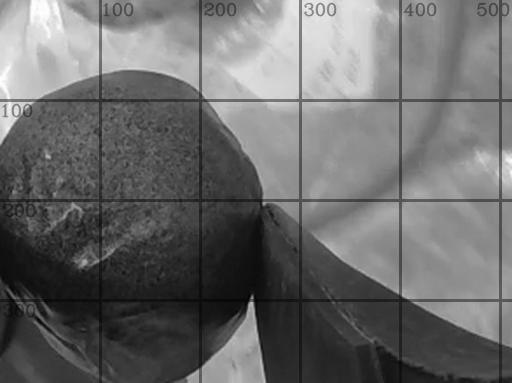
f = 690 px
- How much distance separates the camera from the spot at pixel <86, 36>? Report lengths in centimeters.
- 34 cm.
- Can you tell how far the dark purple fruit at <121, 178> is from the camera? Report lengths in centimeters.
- 12 cm.
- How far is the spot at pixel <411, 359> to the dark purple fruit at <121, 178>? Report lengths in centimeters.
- 6 cm.
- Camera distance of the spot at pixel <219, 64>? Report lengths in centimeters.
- 30 cm.
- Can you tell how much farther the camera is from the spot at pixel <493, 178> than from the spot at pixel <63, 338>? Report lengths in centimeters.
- 12 cm.
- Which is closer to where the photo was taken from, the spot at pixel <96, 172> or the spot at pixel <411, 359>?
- The spot at pixel <411, 359>.
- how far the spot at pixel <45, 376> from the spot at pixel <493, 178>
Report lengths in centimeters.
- 30 cm.
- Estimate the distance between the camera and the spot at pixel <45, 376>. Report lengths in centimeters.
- 42 cm.
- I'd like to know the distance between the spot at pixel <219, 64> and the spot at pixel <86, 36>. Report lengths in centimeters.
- 9 cm.
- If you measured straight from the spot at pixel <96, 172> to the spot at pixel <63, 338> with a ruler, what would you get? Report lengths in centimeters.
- 3 cm.
